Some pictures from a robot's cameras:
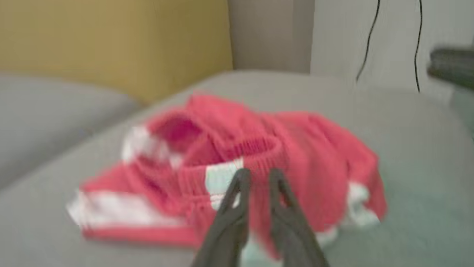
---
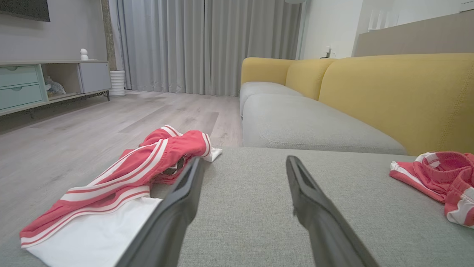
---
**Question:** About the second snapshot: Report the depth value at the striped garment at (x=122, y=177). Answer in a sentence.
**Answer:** I'd estimate 28.2 centimeters.

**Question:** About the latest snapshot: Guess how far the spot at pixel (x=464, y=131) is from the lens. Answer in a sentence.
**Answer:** It's about 61.2 centimeters away.

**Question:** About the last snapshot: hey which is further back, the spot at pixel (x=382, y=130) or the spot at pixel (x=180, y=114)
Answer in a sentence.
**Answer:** That's the spot at pixel (x=180, y=114).

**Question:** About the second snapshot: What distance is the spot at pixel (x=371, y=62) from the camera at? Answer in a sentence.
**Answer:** It's roughly 109.9 centimeters from the lens.

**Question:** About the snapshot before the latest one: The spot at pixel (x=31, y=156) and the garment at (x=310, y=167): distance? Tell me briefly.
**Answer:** Close to 45.9 centimeters.

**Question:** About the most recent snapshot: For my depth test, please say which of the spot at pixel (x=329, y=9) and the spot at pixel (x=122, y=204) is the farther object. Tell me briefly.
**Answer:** Probably the spot at pixel (x=329, y=9).

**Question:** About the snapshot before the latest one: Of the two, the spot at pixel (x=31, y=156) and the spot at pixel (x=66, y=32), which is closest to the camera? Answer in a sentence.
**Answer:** It looks like the spot at pixel (x=31, y=156) is nearer.

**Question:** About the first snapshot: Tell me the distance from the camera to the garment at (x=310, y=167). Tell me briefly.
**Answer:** Close to 15.2 centimeters.

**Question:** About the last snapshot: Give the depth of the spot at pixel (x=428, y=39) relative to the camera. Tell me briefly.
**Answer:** Somewhere near 105.9 centimeters.

